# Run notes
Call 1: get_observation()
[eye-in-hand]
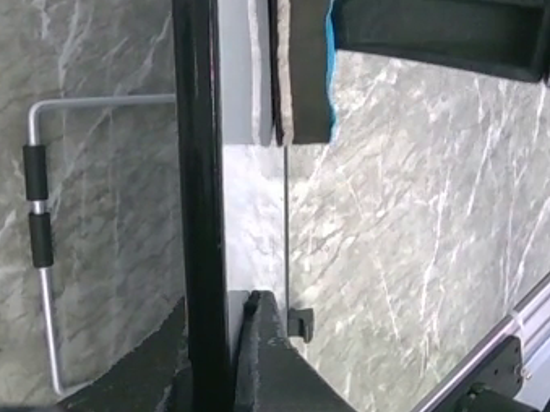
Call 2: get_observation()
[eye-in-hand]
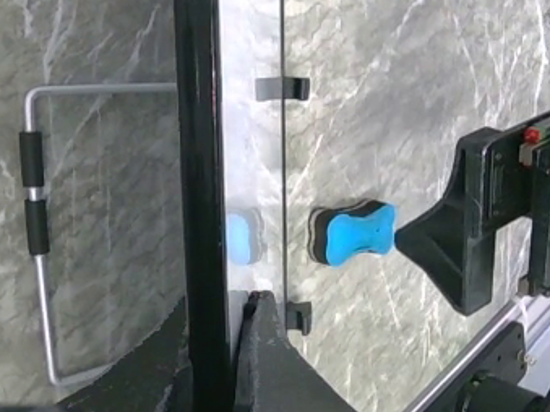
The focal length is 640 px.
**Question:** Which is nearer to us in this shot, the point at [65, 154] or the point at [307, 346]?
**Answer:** The point at [65, 154]

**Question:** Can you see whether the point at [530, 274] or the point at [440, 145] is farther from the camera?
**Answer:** The point at [440, 145]

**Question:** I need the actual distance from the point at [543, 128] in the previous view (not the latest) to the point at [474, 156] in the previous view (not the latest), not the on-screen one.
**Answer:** Around 12.9 centimeters

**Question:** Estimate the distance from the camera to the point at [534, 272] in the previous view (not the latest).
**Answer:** Around 67.8 centimeters

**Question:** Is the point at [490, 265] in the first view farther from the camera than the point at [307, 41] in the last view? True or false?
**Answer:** True

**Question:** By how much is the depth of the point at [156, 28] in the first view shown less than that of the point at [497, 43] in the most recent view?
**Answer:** 22.8 centimeters

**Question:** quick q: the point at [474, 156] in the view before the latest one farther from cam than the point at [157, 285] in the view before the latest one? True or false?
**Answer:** True

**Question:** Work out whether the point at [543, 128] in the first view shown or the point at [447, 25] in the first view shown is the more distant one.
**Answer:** The point at [543, 128] in the first view shown

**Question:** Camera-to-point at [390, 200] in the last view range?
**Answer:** Around 49.3 centimeters

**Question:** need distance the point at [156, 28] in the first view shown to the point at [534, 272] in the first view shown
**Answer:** Around 50.7 centimeters

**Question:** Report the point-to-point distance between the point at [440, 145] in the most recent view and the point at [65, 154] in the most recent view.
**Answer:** Around 32.3 centimeters

